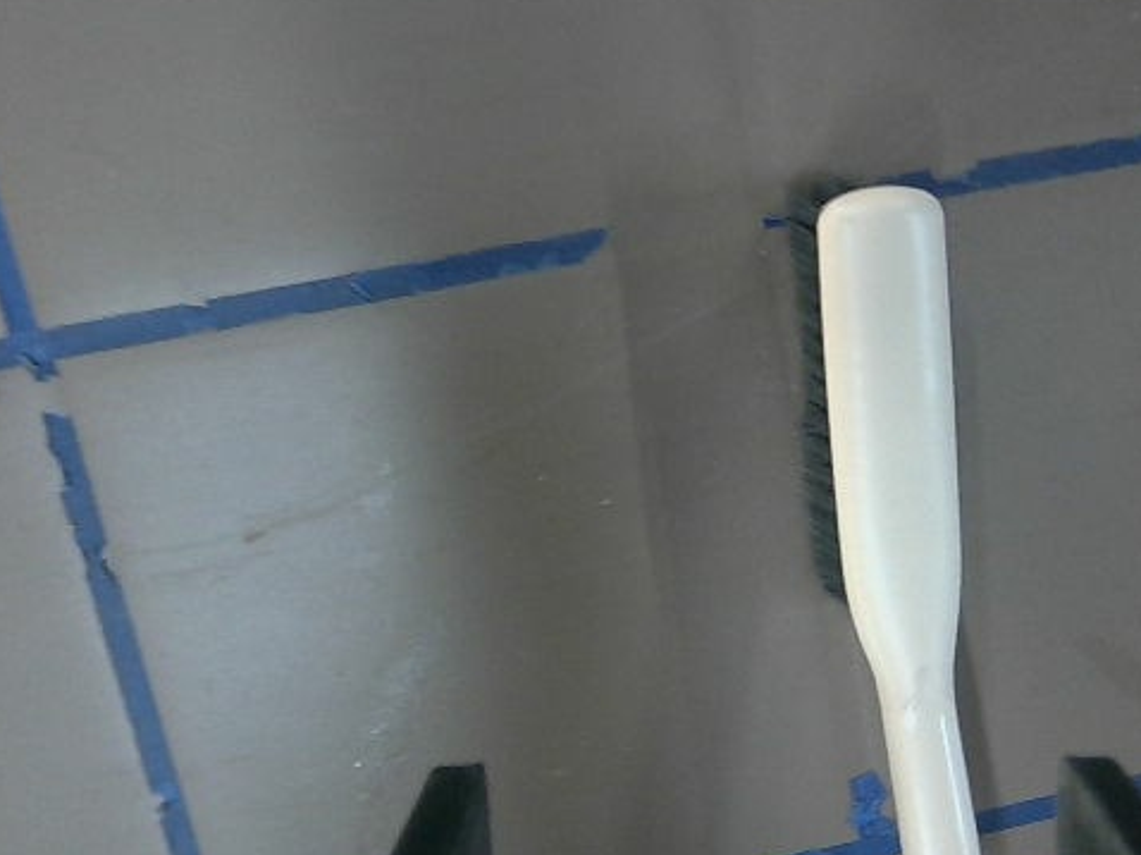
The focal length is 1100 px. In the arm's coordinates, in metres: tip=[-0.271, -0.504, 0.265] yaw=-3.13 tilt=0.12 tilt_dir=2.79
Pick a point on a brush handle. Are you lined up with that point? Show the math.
Brush handle: at (884, 306)
Going straight down, the gripper lands at: (633, 453)
Gap right in the picture ≈ 0.076 m
Gap up in the picture ≈ 0.059 m
Picture right, in the arm's axes = (cos(yaw), sin(yaw)) = (cos(-3.13), sin(-3.13)) = (-1.000, -0.012)
Picture up, in the arm's axes = (-sin(yaw), cos(yaw)) = (0.012, -1.000)
Move = gap right · picture right + gap up · picture up = 0.076 · (-1.000, -0.012) + 0.059 · (0.012, -1.000) = (-0.075, -0.060) m
New position = tip + move = (-0.271, -0.504) + (-0.075, -0.060) = (-0.346, -0.564) m
Length of the move = √((-0.075)² + (-0.060)²) = 0.096 m
Lined up (within 0.02 m)? 0.096 ≥ 0.02, so no
